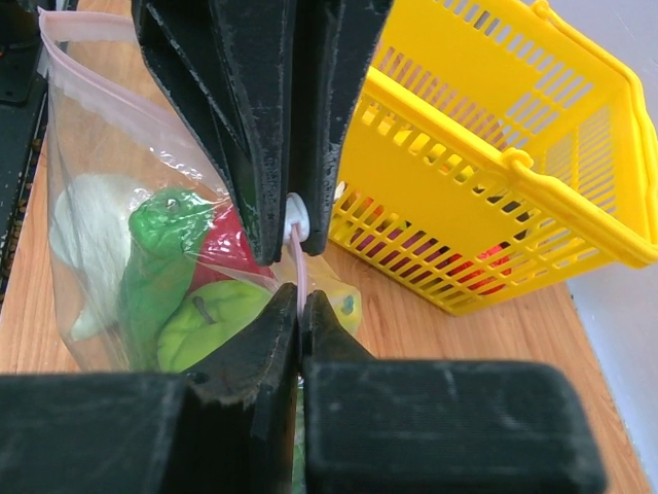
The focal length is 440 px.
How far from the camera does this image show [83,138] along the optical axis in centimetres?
23.7

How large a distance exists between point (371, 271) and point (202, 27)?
17.13 inches

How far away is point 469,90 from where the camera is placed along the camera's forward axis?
1.977ft

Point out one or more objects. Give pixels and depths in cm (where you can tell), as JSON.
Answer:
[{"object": "yellow-green fruit", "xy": [213, 314], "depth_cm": 20.2}, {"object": "green lettuce", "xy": [158, 242]}, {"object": "red fruit", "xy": [223, 247]}, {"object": "zipper strip", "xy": [298, 266]}]

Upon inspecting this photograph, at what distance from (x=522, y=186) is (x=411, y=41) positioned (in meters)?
0.33

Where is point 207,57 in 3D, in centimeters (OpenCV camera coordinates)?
(-3.4, -5.2, 12.0)

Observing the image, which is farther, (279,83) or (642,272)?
(642,272)

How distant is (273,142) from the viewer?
11.2 cm

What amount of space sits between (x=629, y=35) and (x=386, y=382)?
811 millimetres

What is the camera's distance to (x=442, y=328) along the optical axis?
537 millimetres

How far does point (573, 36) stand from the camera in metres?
0.52

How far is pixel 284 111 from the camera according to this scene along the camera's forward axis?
0.354 ft

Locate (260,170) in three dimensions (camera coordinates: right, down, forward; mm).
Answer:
(-18, -20, 116)

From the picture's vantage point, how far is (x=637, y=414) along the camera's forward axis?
23.15 inches

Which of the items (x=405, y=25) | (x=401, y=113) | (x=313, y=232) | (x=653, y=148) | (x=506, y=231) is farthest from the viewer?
(x=405, y=25)

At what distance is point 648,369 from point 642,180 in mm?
311

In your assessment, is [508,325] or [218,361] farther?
[508,325]

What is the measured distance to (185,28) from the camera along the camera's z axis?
0.12 m
